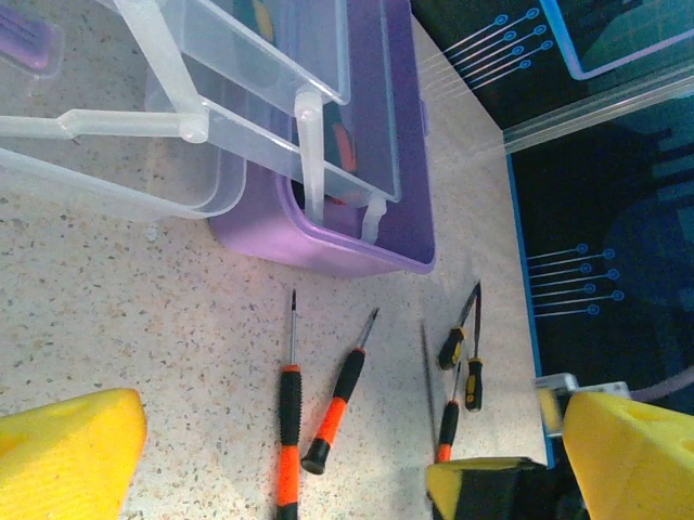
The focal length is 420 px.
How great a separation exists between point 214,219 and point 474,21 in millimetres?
563

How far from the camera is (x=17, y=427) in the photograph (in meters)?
0.072

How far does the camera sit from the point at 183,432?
20.8 cm

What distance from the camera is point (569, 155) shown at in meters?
0.794

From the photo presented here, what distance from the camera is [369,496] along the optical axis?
0.305m

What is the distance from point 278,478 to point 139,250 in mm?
152

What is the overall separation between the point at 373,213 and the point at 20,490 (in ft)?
0.588

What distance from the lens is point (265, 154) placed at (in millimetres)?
170

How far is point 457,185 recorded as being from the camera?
56.9cm

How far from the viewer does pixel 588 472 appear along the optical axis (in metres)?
0.084

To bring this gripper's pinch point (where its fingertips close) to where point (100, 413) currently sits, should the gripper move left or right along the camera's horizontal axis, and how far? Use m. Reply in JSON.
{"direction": "left", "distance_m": 0.048}

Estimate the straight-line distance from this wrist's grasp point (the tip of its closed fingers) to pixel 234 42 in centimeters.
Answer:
10.0

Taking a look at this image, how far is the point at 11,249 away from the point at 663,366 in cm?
78.5

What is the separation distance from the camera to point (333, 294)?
0.321 m

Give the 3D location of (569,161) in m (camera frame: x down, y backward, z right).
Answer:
(-0.184, -0.791, 0.421)

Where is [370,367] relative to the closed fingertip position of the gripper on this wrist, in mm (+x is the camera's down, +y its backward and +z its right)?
(52, -245, 17)

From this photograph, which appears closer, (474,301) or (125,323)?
(125,323)

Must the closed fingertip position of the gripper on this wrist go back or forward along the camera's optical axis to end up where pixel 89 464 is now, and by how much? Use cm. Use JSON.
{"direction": "back", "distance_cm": 1.7}

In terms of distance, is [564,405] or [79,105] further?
[564,405]

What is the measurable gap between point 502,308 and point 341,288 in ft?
1.214

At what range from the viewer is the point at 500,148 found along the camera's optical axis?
0.790 meters

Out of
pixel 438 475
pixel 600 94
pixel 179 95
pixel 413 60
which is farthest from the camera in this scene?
pixel 600 94

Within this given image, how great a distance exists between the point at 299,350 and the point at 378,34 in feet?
0.676

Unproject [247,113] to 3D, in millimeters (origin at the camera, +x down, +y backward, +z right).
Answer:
(-54, -154, -36)

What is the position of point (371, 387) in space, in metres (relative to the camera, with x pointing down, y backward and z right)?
(0.101, -0.334, 0.019)

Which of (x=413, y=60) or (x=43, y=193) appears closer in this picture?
(x=43, y=193)

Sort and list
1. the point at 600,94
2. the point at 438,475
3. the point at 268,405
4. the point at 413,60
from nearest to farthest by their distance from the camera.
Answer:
1. the point at 268,405
2. the point at 438,475
3. the point at 413,60
4. the point at 600,94
